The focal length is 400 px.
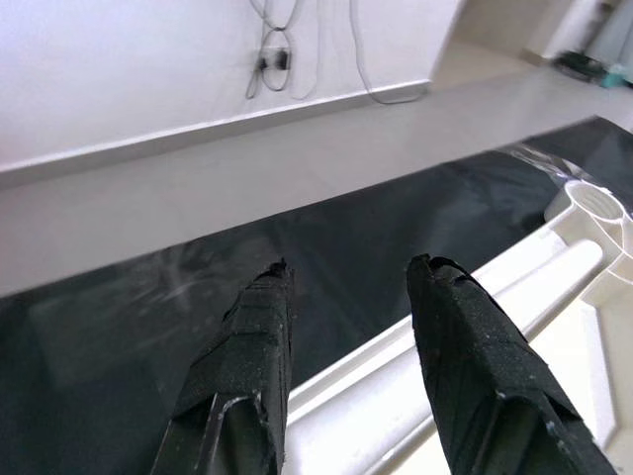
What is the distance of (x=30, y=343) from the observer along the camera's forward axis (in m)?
0.22

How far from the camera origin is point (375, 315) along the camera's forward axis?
0.28 meters

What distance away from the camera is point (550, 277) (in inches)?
11.94

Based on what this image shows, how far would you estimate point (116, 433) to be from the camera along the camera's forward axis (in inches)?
8.02

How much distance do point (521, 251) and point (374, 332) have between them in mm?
141

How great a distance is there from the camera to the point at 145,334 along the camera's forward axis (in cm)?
24.0

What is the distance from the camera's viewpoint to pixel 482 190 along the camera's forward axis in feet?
1.36

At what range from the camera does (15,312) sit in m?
0.23

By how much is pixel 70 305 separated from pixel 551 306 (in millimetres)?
324

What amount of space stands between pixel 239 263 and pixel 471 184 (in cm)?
26.3

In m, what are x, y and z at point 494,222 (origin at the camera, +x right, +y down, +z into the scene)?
(0.169, -0.012, 0.383)

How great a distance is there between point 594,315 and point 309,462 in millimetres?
240

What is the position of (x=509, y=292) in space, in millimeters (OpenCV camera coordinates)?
(138, 42, 287)

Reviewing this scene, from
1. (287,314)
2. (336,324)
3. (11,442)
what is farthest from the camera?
(336,324)

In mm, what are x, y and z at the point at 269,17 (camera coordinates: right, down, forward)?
(-156, -690, 1261)

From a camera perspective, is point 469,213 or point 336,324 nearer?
point 336,324

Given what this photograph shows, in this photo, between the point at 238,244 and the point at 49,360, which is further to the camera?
the point at 238,244

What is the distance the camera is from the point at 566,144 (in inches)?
20.86

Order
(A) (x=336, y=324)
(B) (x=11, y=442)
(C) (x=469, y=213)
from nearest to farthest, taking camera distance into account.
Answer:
(B) (x=11, y=442) → (A) (x=336, y=324) → (C) (x=469, y=213)

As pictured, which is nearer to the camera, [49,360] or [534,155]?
[49,360]

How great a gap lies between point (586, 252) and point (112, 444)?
0.36 m

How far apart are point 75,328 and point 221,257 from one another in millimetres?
99

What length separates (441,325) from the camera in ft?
0.26
